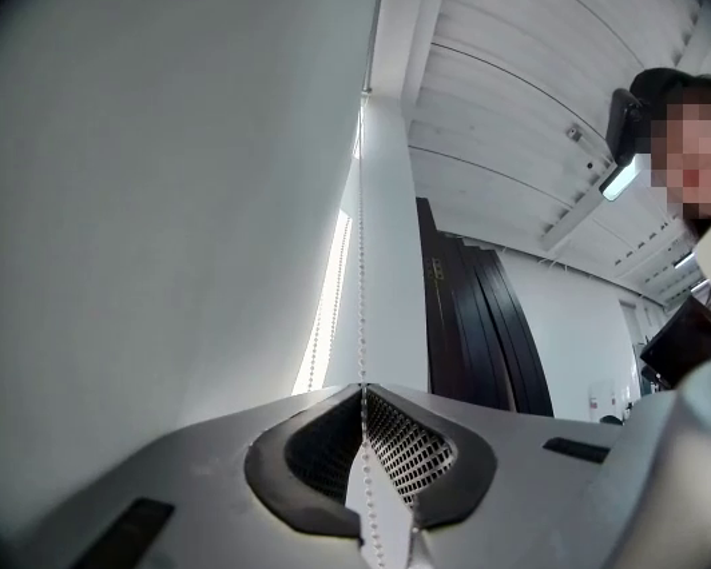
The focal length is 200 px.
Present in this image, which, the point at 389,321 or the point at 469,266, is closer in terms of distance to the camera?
the point at 389,321

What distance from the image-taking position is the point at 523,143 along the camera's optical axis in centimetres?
105.5

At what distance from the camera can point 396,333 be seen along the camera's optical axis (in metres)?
0.27

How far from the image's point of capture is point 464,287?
52.2 cm

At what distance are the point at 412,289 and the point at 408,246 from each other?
0.09m

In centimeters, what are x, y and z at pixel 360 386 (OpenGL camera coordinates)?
(0.2, -5.4, -10.0)

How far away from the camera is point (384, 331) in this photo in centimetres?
26.8

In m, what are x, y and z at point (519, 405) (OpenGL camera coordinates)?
(0.408, -0.302, -0.374)

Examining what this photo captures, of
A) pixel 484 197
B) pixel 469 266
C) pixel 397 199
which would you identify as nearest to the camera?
pixel 397 199

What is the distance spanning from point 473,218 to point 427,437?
2.17 m

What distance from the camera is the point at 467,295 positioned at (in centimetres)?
51.1

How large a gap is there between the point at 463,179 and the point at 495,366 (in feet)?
5.20

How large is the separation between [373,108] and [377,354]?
96.7cm

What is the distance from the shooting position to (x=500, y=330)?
46.8 cm

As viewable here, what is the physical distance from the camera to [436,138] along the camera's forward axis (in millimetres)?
1214

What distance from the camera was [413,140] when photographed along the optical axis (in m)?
1.26

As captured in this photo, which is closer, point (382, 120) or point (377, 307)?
point (377, 307)

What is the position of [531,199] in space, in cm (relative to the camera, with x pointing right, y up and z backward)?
(161.7, 79.1, -142.9)

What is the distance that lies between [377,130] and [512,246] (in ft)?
6.32

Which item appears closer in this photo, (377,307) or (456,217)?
(377,307)

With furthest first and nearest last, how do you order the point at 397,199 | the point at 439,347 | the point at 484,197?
1. the point at 484,197
2. the point at 397,199
3. the point at 439,347

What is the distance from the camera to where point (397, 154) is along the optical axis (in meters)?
0.52

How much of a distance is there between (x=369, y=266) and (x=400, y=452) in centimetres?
26.6
